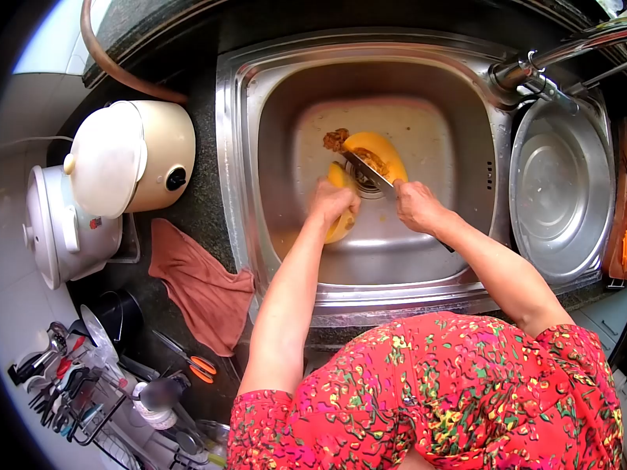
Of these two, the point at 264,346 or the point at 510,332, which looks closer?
the point at 510,332

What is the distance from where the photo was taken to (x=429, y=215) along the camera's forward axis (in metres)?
0.302

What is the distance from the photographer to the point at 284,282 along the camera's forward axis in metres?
0.296

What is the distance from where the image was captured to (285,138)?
44.6 centimetres

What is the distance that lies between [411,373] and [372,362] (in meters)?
0.039

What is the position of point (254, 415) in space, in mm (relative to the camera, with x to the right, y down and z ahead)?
(-61, 169, 175)

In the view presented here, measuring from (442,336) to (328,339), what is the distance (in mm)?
221

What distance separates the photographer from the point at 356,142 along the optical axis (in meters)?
0.400

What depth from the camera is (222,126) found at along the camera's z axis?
12.39 inches

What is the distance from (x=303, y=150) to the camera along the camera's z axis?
472 millimetres

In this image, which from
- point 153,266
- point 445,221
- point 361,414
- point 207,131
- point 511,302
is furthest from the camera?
point 153,266

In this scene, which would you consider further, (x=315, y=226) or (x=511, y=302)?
(x=315, y=226)

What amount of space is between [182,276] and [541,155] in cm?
70.9

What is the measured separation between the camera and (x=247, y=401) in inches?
7.49

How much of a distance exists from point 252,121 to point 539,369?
448mm

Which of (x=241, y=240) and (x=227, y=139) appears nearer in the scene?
(x=227, y=139)

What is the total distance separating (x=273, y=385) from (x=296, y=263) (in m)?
0.157

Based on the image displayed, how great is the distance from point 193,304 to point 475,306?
0.502m

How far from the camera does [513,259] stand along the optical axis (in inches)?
8.78

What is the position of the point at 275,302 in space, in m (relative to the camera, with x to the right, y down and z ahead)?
(-0.046, 0.080, 0.277)

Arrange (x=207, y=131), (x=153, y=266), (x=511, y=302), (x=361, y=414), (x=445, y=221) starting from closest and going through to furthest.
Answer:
1. (x=361, y=414)
2. (x=511, y=302)
3. (x=445, y=221)
4. (x=207, y=131)
5. (x=153, y=266)

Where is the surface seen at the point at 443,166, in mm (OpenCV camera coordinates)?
(259, -140, 422)

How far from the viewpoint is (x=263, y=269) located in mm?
375
